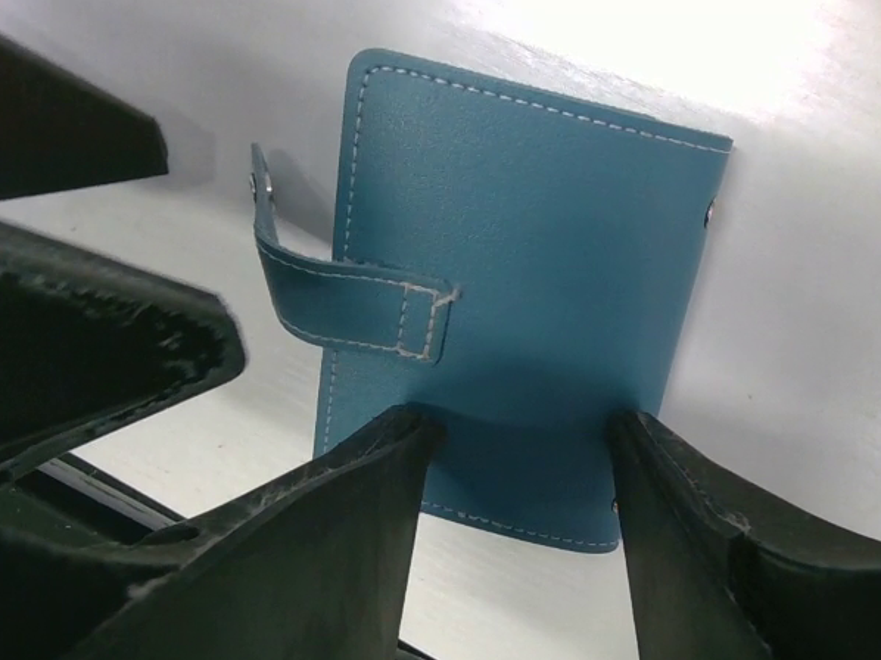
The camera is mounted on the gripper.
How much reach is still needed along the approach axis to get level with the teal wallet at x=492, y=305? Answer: Estimated 1.4 cm.
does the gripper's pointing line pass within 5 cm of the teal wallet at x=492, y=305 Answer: yes
